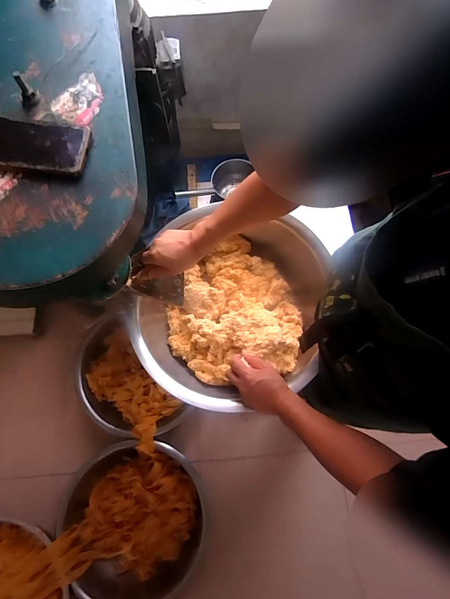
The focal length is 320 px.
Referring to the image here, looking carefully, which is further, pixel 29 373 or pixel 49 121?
pixel 29 373

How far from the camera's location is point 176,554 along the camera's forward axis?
1.177 metres

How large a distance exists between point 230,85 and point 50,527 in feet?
5.413

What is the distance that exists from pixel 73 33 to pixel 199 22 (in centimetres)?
50.1

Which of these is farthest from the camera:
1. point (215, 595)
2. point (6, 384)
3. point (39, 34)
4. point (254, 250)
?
point (6, 384)

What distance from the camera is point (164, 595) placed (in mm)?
1102

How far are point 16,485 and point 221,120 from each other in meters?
1.585

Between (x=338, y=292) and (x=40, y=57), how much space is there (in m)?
0.558

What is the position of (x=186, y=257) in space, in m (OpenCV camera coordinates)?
(-0.069, -0.076, 0.573)

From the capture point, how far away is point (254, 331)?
2.274 ft

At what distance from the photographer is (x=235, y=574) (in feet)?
4.502

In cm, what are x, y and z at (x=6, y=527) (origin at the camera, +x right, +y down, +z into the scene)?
(-80.4, 83.9, 116.0)

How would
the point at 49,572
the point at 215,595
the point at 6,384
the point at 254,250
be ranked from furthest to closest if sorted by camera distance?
the point at 6,384 → the point at 215,595 → the point at 49,572 → the point at 254,250

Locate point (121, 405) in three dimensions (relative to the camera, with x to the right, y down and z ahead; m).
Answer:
(-0.437, 0.447, 1.327)

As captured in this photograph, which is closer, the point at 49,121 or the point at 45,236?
the point at 45,236

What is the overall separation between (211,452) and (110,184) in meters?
1.232

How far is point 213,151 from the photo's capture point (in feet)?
3.912

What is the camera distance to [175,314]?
779 millimetres

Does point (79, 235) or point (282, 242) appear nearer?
point (79, 235)

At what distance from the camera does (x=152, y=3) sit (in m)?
0.801

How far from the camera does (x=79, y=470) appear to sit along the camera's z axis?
4.262 ft

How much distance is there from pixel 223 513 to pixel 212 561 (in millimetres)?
157

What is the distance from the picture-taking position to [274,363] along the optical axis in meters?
0.681
